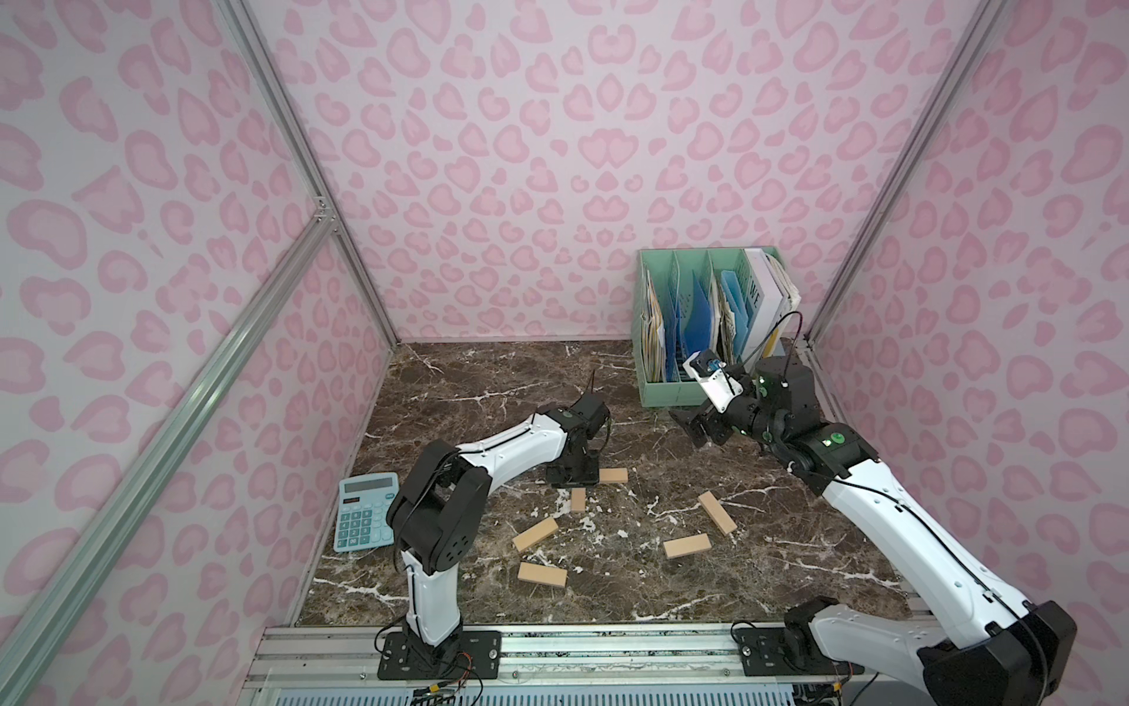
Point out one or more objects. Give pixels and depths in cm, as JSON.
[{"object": "wooden block", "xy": [696, 543], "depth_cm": 86.9}, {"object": "wooden block angled right", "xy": [722, 518], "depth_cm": 89.2}, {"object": "wooden block", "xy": [530, 536], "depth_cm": 87.9}, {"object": "wooden block", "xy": [540, 573], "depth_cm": 83.0}]
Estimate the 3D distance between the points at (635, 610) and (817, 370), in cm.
80.1
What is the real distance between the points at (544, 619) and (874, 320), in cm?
97.3
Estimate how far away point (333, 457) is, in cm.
100.5
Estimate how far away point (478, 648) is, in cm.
75.3
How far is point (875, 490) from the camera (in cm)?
47.8
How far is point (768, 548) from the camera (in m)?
0.87
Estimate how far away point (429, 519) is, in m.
0.50
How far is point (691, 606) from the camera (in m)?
0.80
